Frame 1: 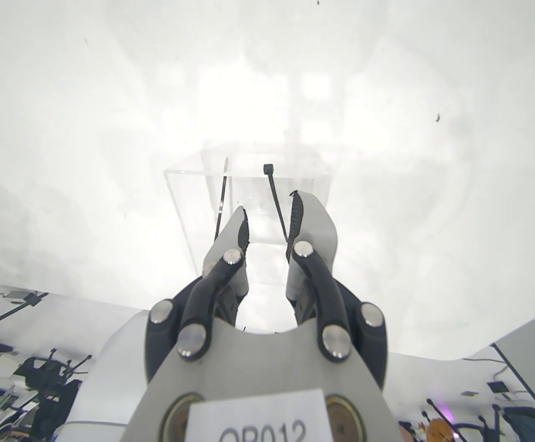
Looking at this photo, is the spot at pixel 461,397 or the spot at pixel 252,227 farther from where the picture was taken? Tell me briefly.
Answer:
The spot at pixel 461,397 is further.
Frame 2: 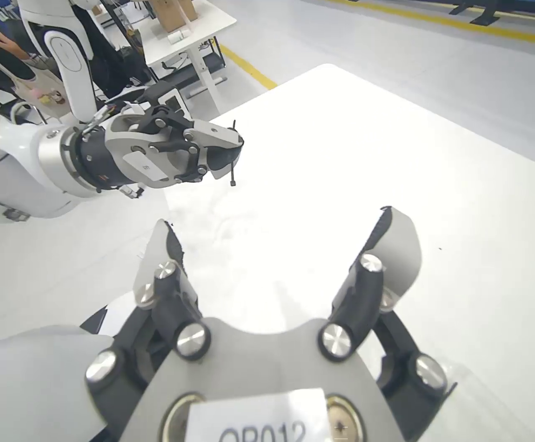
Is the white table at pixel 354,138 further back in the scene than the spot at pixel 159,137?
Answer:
Yes.
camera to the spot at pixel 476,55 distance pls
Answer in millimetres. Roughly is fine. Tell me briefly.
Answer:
Maybe 1319 millimeters.
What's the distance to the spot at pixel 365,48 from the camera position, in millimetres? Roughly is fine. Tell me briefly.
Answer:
That's 1642 millimeters.
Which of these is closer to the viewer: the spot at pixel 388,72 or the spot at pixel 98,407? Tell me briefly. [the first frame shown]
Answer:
It looks like the spot at pixel 388,72 is nearer.
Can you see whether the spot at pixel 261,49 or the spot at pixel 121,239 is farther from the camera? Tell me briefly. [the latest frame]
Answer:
The farther one is the spot at pixel 261,49.
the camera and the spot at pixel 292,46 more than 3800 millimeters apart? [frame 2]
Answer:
No.
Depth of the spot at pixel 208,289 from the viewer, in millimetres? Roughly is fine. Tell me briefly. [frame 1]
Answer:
Depth: 68 millimeters.
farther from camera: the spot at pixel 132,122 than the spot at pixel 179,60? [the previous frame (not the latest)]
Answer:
Yes.
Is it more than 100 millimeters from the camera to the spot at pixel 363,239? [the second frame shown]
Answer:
Yes.
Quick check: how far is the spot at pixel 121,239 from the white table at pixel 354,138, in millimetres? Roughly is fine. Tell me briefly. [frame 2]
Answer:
Straight line: 1525 millimeters.
